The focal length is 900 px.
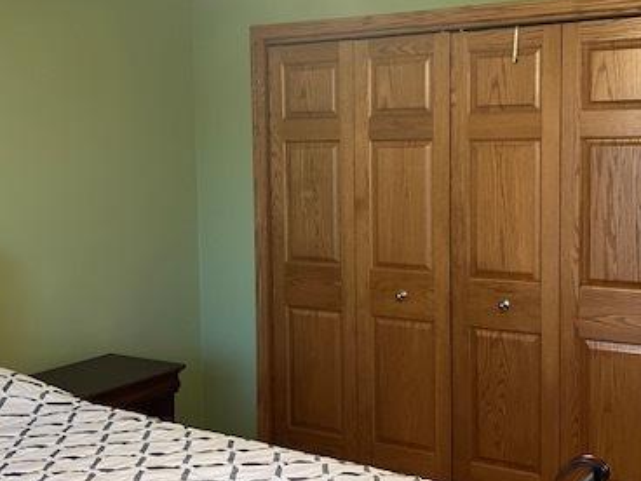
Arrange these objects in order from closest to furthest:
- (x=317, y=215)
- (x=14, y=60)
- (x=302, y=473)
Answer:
(x=302, y=473), (x=14, y=60), (x=317, y=215)

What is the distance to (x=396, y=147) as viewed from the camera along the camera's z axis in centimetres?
367

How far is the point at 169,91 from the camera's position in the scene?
398cm

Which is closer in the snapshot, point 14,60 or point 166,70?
point 14,60

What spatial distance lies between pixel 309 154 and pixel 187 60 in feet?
2.44

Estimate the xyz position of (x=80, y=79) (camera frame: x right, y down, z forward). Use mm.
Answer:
(-947, -637, 3521)

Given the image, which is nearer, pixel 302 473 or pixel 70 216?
pixel 302 473

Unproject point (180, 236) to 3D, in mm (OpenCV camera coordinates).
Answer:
(-637, -20, 4082)

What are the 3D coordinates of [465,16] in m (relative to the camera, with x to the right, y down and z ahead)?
(0.55, -0.85, 3.42)

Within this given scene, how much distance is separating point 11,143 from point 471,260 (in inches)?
70.8

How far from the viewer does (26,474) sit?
2.22m

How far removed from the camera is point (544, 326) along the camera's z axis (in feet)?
11.3

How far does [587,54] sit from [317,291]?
148cm

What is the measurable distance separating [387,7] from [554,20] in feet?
2.20

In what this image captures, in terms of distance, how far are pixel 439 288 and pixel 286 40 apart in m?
1.25

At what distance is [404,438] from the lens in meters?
3.79

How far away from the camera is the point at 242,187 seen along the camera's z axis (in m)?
4.04

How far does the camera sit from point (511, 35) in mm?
3379

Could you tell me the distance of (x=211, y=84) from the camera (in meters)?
4.07

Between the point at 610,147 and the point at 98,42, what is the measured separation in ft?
6.61

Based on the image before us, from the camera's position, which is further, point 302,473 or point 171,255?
point 171,255

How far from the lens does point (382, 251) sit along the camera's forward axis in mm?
3753

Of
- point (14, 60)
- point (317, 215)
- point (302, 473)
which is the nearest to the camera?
point (302, 473)
